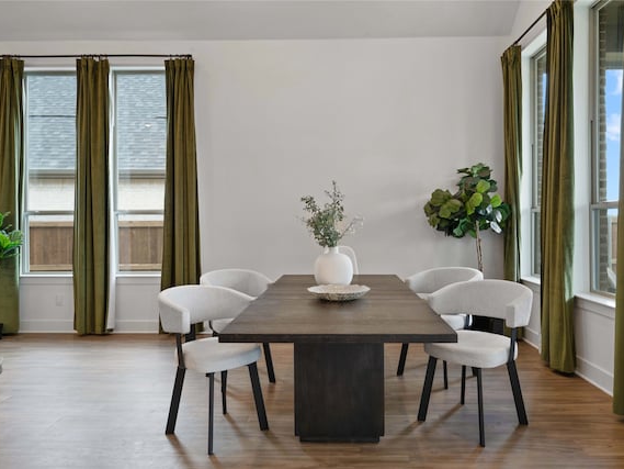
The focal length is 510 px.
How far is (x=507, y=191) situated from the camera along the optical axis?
5.06 metres

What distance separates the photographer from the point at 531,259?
4962 millimetres

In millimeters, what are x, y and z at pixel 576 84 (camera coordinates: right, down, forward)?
(1970, -1120, 3735)

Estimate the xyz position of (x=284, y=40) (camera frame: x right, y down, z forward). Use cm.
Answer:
(-29, -203, 534)

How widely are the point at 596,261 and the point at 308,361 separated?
98.6 inches

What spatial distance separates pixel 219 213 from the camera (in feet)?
17.7

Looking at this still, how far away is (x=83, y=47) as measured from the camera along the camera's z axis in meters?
5.45

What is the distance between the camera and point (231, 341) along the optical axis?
1962 millimetres

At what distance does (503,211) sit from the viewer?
480 cm

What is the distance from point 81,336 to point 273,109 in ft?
10.0

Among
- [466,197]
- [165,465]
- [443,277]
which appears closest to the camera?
[165,465]

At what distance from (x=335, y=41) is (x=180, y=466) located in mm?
4346

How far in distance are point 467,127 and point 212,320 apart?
137 inches

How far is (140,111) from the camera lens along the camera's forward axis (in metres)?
5.53

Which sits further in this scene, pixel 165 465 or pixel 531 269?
pixel 531 269

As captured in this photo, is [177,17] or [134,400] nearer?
[134,400]

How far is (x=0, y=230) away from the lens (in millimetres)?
5294

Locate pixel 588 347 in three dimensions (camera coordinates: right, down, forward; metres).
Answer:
(1.97, 0.81, 3.58)

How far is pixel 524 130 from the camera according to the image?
4.88m

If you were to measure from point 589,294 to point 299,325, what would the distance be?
2.60 m

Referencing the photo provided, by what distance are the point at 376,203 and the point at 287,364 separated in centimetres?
201

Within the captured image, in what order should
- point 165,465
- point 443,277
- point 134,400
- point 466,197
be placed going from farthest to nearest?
point 466,197, point 443,277, point 134,400, point 165,465
